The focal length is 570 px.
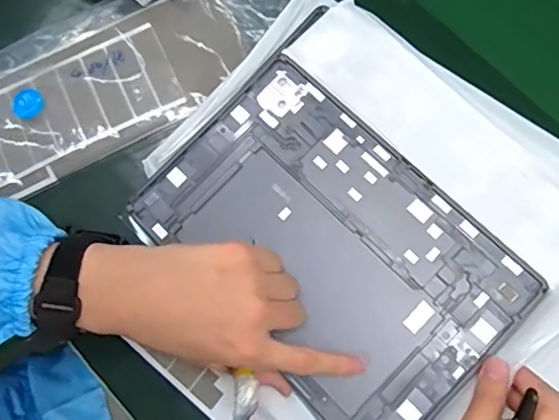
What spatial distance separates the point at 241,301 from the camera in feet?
1.112

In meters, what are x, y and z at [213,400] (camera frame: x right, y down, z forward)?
(-0.047, 0.138, 0.420)

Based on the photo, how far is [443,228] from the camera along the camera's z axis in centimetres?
39.6

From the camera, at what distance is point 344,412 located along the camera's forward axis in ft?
1.256

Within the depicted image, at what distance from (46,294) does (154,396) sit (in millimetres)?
129

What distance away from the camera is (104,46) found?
0.476 meters

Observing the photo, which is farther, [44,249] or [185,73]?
[185,73]

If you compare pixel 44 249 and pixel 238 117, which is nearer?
pixel 44 249

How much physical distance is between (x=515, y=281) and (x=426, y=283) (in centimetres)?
5.9

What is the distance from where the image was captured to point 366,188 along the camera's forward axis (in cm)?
41.0

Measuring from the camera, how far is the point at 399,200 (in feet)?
1.326

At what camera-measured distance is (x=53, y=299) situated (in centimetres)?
34.2

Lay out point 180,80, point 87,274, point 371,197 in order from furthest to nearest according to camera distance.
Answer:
point 180,80 > point 371,197 > point 87,274

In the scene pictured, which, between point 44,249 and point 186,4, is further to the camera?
point 186,4

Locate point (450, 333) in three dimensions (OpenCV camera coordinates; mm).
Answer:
(115, 83, 383)

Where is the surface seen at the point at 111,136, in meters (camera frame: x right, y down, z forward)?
(-0.136, -0.060, 0.462)

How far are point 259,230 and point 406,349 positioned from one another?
13.0cm

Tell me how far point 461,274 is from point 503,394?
0.080 m

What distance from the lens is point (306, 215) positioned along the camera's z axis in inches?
16.22

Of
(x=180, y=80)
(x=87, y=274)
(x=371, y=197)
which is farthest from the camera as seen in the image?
(x=180, y=80)

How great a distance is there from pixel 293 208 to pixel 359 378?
4.94 inches

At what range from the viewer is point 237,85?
43.7cm

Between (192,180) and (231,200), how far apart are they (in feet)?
0.114
